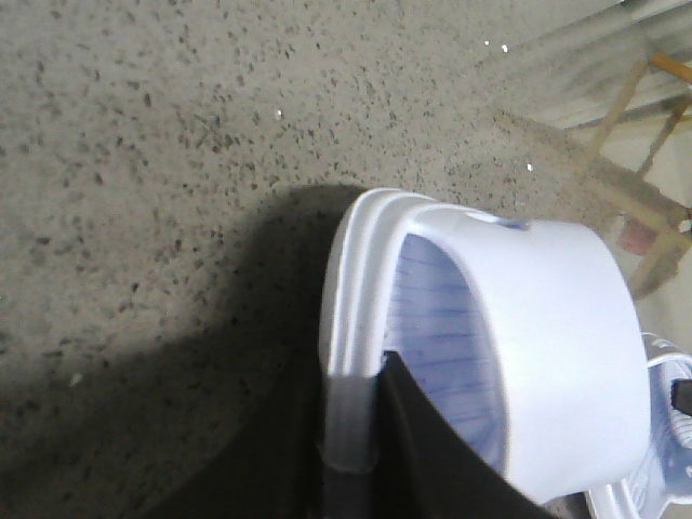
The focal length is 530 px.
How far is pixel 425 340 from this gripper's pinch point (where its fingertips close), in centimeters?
2.9

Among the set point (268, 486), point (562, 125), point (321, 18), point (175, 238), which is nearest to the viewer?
point (268, 486)

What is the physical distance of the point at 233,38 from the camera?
0.498ft

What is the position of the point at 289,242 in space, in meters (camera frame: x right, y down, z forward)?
(-0.017, 0.001, 0.154)

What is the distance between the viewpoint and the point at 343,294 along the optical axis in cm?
10.4

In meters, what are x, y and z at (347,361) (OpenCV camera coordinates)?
(0.000, 0.022, 0.097)

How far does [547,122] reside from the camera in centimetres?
36.7

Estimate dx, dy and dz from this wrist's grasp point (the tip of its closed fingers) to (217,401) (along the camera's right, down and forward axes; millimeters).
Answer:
(-30, 6, 11)

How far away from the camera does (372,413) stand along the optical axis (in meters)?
0.099

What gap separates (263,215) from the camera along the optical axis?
0.487 ft

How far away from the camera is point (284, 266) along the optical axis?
0.151 metres

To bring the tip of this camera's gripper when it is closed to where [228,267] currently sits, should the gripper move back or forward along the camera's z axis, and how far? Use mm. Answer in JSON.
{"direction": "forward", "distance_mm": 20}

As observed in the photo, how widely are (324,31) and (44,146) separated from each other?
0.109m

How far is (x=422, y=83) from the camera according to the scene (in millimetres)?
235

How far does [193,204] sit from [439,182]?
0.420ft

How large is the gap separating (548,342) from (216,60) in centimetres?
11.3

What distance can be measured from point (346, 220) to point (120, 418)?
6.3cm

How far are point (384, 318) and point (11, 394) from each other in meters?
0.068

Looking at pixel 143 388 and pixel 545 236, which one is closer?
pixel 143 388

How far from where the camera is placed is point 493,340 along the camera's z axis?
121 mm

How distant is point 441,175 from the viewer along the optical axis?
0.769 feet

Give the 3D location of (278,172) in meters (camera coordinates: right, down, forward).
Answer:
(-0.020, -0.019, 0.156)

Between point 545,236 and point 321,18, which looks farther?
point 321,18

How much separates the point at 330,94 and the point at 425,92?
69mm

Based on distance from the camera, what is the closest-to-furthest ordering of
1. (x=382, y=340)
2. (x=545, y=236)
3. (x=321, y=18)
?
(x=382, y=340)
(x=545, y=236)
(x=321, y=18)

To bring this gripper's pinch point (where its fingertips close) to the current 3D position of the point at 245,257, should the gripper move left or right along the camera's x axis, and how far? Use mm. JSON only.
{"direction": "left", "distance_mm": 26}

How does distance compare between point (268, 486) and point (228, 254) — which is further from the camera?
point (228, 254)
